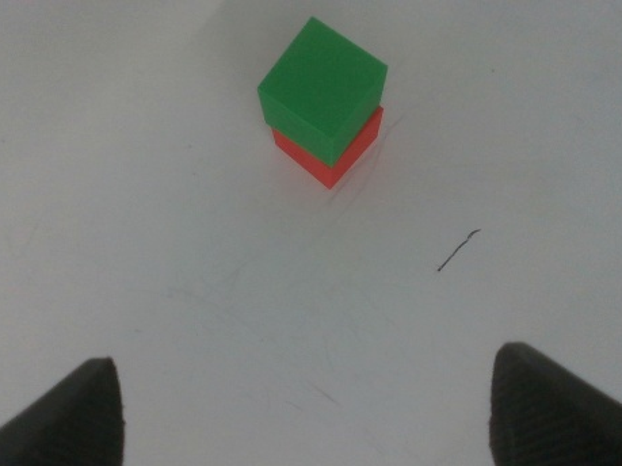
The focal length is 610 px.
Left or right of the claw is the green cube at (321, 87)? Should be right.
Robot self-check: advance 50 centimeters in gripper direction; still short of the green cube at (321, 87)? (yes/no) No.
